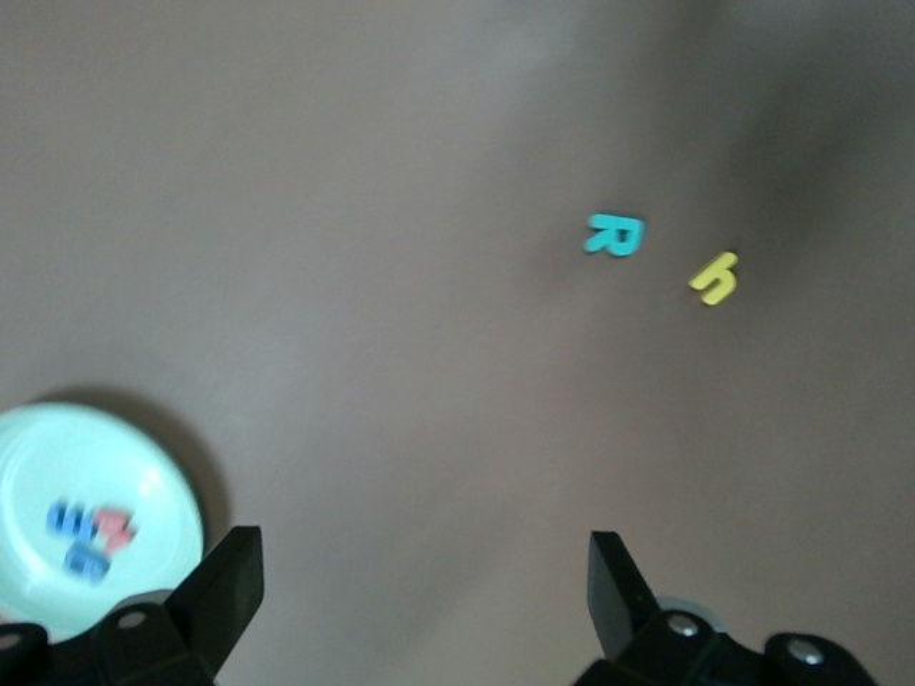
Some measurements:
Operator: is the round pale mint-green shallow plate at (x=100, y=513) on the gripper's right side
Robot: No.
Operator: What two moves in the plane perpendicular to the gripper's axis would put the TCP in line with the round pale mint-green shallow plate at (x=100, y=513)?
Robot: To line the gripper up with the round pale mint-green shallow plate at (x=100, y=513) in its own frame, it should move 27.6 cm to the left and 9.2 cm down.
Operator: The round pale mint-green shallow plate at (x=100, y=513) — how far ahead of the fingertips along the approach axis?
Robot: Projected onto the approach axis, the distance from the fingertips to the round pale mint-green shallow plate at (x=100, y=513) comes to 26.2 cm.
